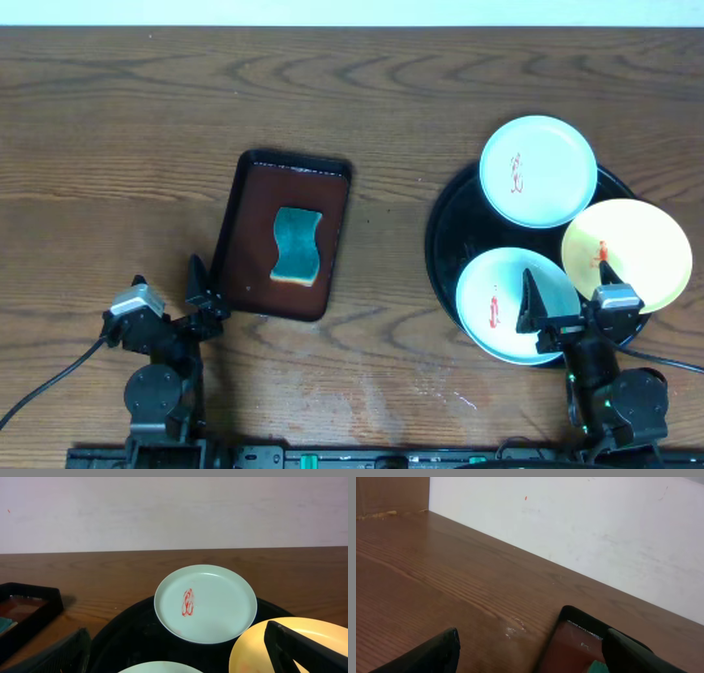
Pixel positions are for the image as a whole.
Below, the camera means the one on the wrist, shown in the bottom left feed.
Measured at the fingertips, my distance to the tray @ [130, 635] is 24cm.
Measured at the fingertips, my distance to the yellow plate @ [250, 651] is 21cm.
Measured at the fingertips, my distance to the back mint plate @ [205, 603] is 26cm.
